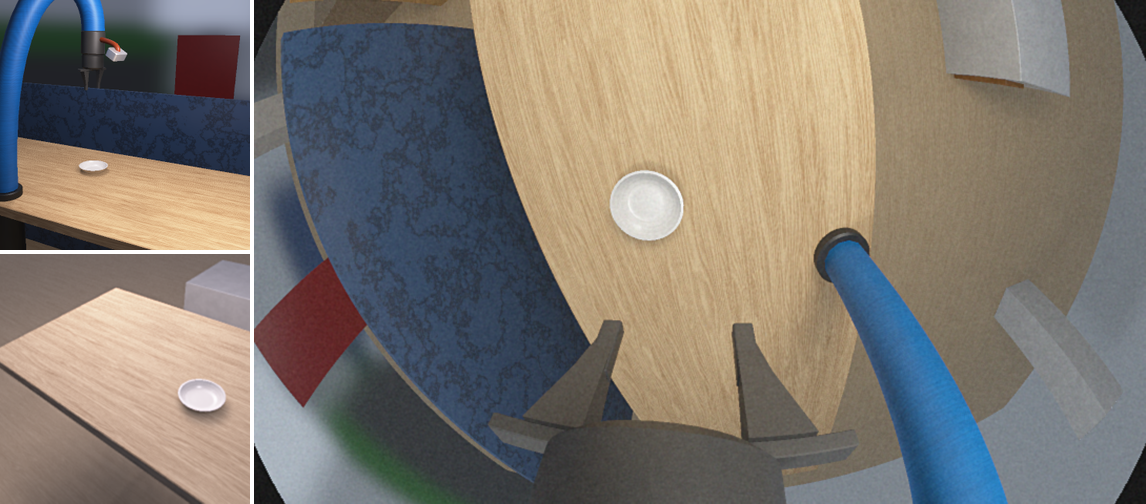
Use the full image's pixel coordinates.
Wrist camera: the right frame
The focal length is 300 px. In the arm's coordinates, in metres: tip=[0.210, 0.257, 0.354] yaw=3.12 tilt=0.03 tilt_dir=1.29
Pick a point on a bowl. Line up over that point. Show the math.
Bowl: pixel (647, 205)
Where the gripper would land: (696, 164)
Offset right in the image ≈ -0.068 m
Offset up in the image ≈ -0.056 m
Image right, in the arm's axes = (cos(yaw), sin(yaw)) = (cos(3.12), sin(3.12)) = (-1.000, 0.022)
Image up, in the arm's axes = (-sin(yaw), cos(yaw)) = (-0.022, -1.000)
Move = offset right × image right + offset up × image up = -0.068 × (-1.000, 0.022) + (-0.056) × (-0.022, -1.000) = (0.069, 0.055) m
New position = tip + move = (0.210, 0.257) + (0.069, 0.055) = (0.279, 0.312) m
Length of the move = √(0.069² + 0.055²) = 0.088 m
Lined up already (within 0.02 m)? 0.088 ≥ 0.02, so no
